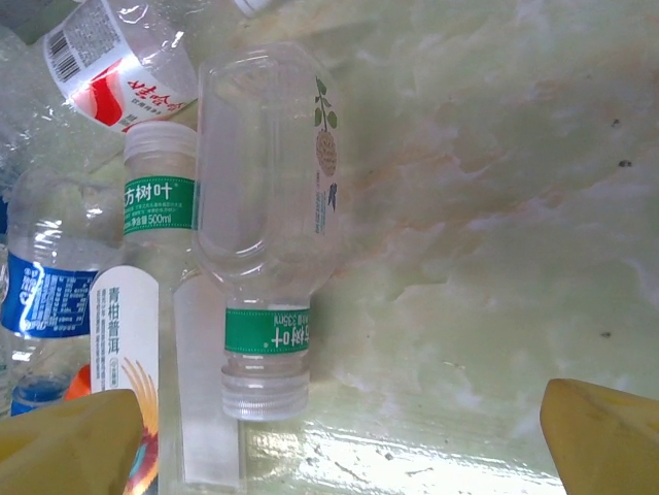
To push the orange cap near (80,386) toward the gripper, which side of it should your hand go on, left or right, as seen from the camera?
Left

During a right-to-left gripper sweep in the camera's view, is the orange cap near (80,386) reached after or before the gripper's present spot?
After

